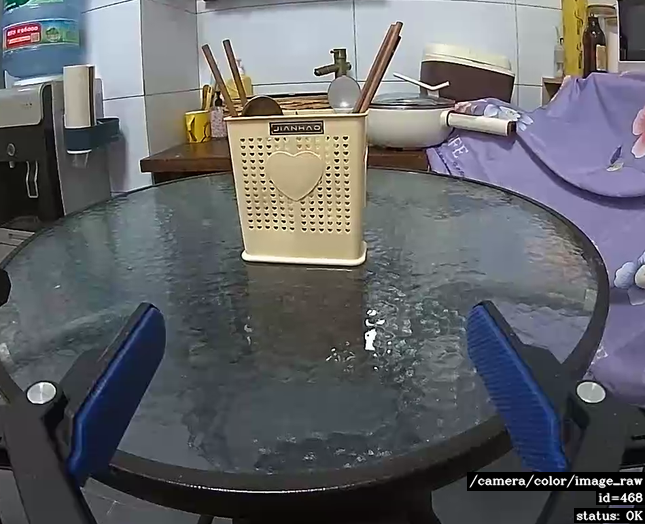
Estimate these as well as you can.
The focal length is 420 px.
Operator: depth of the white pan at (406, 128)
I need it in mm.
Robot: 988 mm
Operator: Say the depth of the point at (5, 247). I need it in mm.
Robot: 1037 mm
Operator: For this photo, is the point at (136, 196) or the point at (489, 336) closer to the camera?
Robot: the point at (489, 336)
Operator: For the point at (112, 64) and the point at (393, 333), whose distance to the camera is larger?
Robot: the point at (112, 64)
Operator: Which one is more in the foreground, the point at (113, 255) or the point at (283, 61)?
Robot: the point at (113, 255)
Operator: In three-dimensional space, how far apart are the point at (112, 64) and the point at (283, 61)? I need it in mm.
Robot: 613 mm
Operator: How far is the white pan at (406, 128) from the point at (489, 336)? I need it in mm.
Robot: 965 mm
